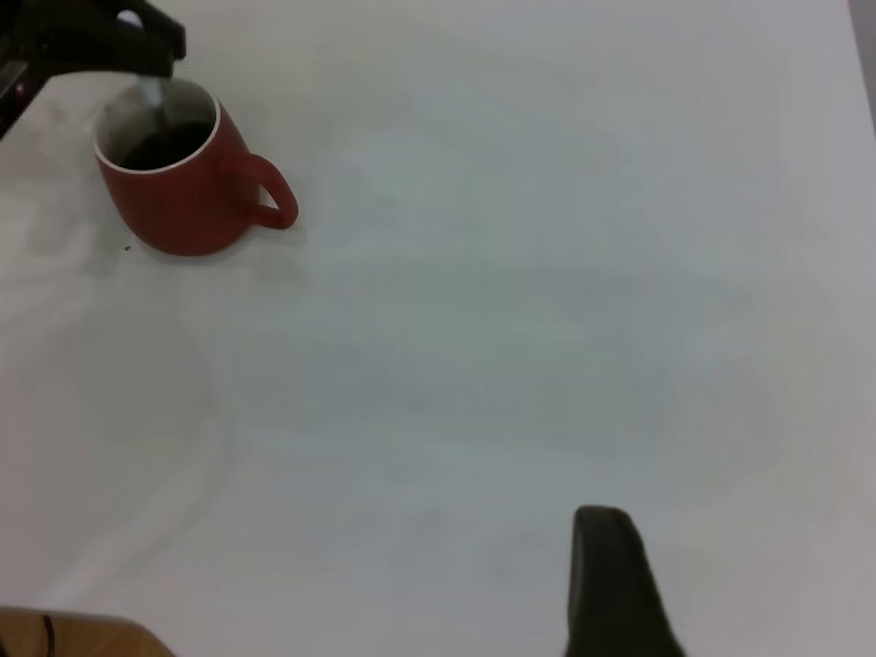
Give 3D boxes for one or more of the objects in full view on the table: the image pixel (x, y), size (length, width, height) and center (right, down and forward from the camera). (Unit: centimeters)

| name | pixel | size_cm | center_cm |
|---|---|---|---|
| red mug | [200, 203] | [11.3, 8.1, 8.8] | [-15.7, -10.5, 56.2] |

